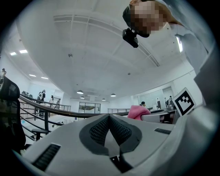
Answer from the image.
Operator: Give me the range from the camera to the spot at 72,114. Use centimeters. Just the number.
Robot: 63.8
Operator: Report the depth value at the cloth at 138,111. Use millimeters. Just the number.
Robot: 183
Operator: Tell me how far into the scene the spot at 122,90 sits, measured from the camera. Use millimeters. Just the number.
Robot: 5102
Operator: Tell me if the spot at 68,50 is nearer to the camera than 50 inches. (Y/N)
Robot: N
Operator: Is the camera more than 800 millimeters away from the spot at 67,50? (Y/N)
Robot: Y
